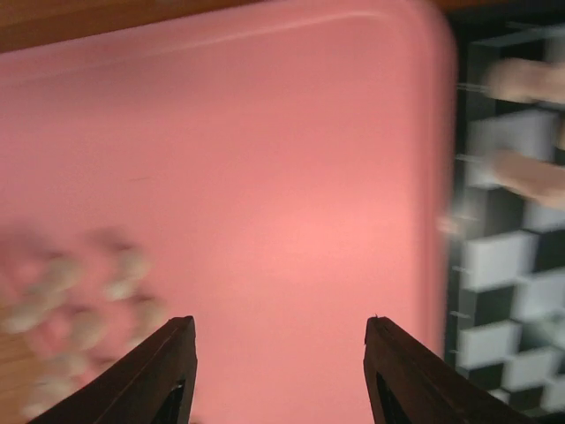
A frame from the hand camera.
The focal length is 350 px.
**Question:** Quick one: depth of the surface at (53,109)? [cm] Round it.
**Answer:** About 15 cm from the camera.

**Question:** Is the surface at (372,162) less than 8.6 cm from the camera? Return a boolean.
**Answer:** false

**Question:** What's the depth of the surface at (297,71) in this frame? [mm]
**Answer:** Roughly 149 mm from the viewpoint.

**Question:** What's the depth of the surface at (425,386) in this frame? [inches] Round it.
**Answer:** About 2 in.

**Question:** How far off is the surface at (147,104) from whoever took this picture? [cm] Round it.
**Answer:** The depth is 15 cm.

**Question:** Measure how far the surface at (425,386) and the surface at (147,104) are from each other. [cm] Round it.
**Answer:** About 15 cm, straight-line.

